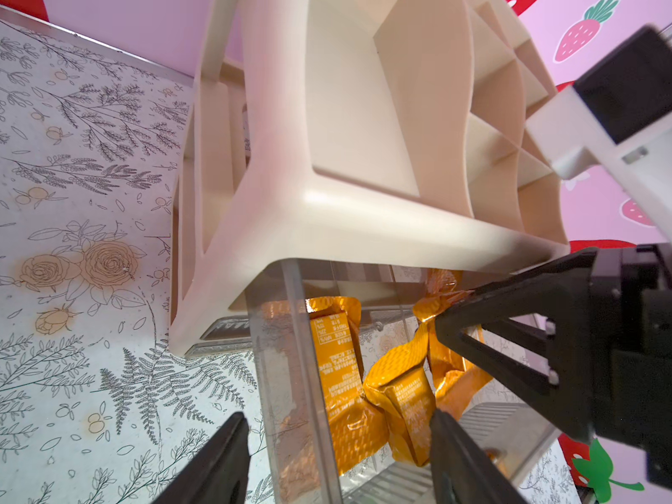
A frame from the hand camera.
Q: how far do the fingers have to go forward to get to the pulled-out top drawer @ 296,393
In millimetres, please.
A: Estimated 10 mm.
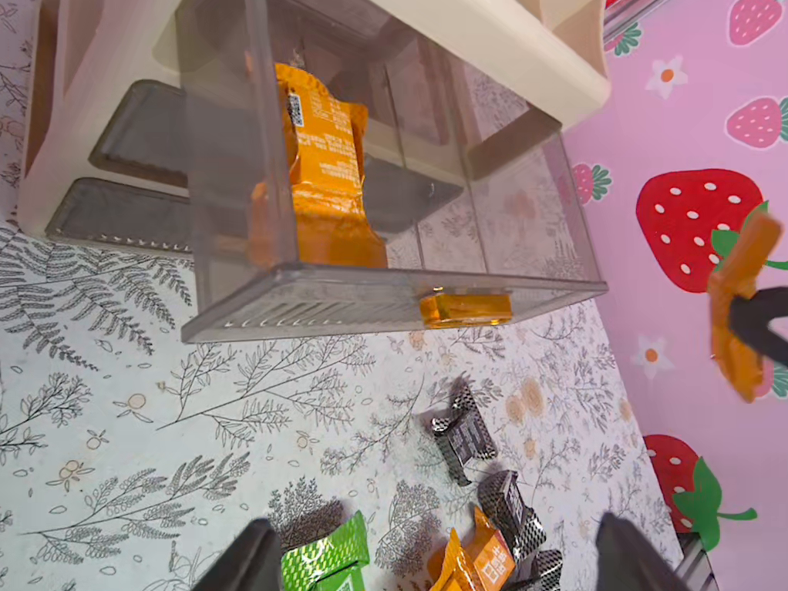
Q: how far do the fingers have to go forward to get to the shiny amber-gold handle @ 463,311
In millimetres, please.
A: Estimated 117 mm.
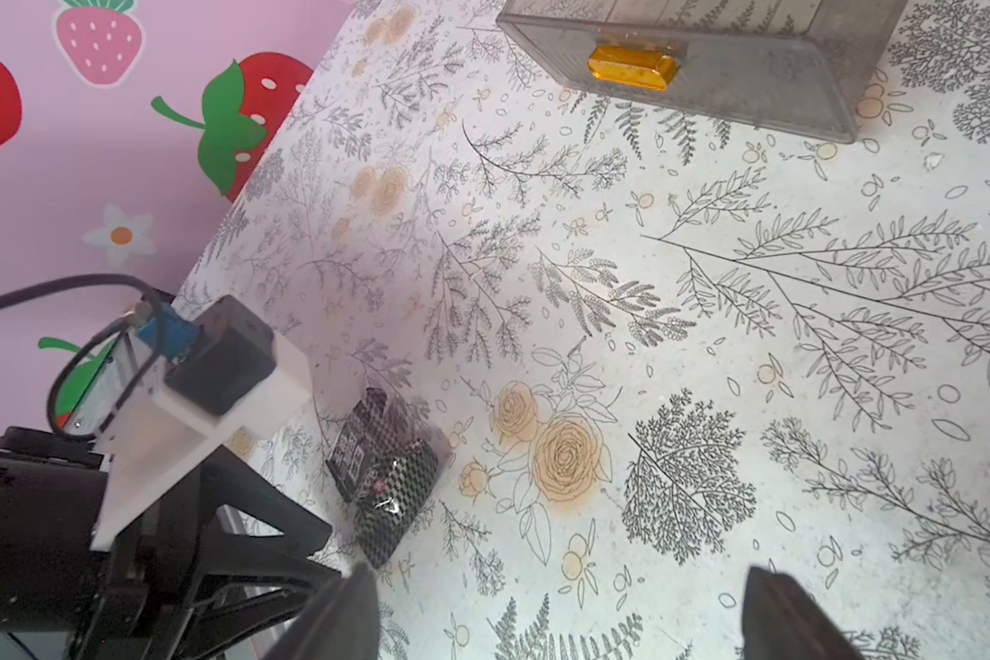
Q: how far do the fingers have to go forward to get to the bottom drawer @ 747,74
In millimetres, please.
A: Estimated 199 mm.
